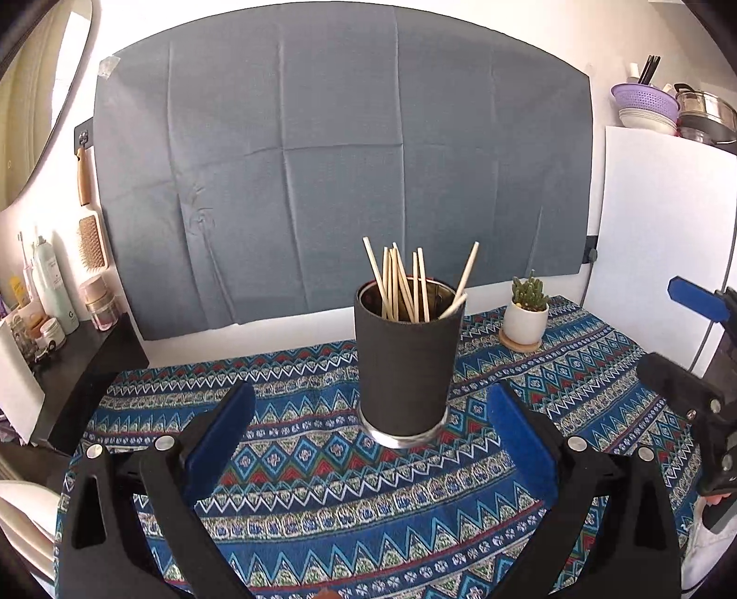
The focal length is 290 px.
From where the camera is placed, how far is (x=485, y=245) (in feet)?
1.930

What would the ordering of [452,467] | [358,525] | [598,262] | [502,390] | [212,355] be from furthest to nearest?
[598,262], [212,355], [452,467], [358,525], [502,390]

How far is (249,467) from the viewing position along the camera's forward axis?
26.3 centimetres

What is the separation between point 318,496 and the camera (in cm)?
24.0

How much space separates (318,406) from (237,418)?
0.930 feet

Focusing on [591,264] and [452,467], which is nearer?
[452,467]

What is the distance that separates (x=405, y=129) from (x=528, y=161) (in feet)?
1.000

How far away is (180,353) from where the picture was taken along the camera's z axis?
51.9 cm

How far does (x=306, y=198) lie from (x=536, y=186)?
1.686 feet

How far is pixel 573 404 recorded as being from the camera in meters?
0.311

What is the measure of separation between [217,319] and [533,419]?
56.0cm

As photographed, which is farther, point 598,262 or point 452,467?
point 598,262

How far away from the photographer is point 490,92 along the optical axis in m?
0.437

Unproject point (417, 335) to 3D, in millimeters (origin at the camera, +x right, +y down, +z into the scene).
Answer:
(40, 30, 233)

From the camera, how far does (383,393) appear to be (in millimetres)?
273

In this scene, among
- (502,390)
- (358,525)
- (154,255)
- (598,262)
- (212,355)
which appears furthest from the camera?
(598,262)

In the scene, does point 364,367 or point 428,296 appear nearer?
point 364,367

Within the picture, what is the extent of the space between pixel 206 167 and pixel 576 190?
85.6cm

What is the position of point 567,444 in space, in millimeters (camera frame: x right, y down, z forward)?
(59, 43, 62)

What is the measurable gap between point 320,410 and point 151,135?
0.528 metres

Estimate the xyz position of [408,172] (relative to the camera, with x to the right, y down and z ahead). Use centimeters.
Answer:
(7.2, -22.7, 48.0)

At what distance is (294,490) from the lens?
0.803 ft

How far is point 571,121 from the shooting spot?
0.498m
